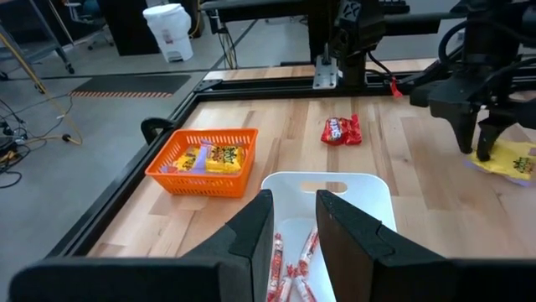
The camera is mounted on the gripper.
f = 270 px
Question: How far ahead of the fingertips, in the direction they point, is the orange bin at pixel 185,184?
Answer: 26.7 cm from the fingertips.

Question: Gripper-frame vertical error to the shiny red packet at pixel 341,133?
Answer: Shift 7.2 cm down.

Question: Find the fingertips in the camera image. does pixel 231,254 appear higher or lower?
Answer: Pixel 231,254 is lower in the camera image.

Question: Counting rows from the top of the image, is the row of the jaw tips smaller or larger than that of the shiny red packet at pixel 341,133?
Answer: The row number is larger for the jaw tips.

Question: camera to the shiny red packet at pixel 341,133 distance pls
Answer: The depth is 46.5 cm.

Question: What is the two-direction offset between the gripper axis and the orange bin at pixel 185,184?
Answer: The gripper should go 13.8 cm left and 12.5 cm down.

